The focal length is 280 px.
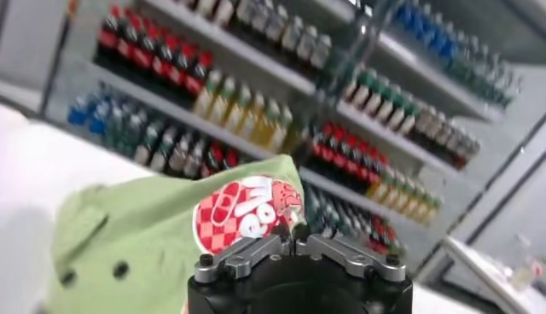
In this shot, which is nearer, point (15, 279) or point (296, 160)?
point (15, 279)

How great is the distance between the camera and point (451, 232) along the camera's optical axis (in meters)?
1.471

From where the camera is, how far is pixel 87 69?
3.582 feet

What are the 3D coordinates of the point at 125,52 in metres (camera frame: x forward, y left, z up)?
(1.096, 0.578, 0.428)

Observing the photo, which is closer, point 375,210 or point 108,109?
point 108,109

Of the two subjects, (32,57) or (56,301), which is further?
(32,57)

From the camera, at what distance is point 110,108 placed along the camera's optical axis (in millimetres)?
1222

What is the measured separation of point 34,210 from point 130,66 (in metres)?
0.951

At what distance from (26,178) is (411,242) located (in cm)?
185.0

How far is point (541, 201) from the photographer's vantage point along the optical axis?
2.491m

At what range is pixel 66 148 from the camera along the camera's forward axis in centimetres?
46.4

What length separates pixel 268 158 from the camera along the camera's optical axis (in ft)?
4.193

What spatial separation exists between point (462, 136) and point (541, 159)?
1495mm

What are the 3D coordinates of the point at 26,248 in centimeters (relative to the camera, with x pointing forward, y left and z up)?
(29.4, 26.0, -9.2)

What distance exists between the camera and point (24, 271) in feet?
0.903

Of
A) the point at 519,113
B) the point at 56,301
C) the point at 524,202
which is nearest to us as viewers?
the point at 56,301

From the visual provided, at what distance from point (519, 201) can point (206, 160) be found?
277.1cm

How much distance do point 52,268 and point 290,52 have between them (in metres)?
1.136

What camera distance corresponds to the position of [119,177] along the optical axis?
470 mm

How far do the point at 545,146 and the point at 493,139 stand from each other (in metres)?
1.298

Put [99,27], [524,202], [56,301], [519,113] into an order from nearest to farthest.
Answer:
[56,301]
[99,27]
[519,113]
[524,202]

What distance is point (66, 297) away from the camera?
269 mm

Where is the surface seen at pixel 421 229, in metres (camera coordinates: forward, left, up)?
(1.545, -0.817, -0.376)
